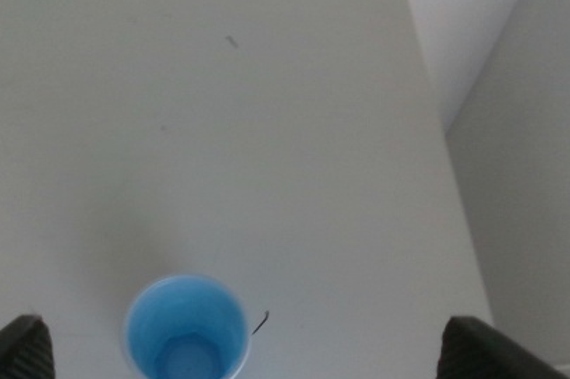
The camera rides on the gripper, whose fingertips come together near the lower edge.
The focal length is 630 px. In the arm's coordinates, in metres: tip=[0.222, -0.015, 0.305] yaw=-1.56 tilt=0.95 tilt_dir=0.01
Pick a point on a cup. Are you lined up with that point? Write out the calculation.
Cup: at (188, 343)
Where the gripper would land if it went straight down: below the image
Gap right in the image ≈ -0.025 m
Gap up in the image ≈ 0.115 m
Image right, in the arm's axes = (cos(yaw), sin(yaw)) = (cos(-1.56), sin(-1.56)) = (0.011, -1.000)
Image up, in the arm's axes = (-sin(yaw), cos(yaw)) = (1.000, 0.011)
Move = gap right × image right + gap up × image up = -0.025 × (0.011, -1.000) + 0.115 × (1.000, 0.011) = (0.115, 0.026) m
Target = tip + move = (0.222, -0.015) + (0.115, 0.026) = (0.337, 0.011) m
Length of the move = √(0.115² + 0.026²) = 0.118 m
Lined up (within 0.02 m)? 0.118 ≥ 0.02, so no
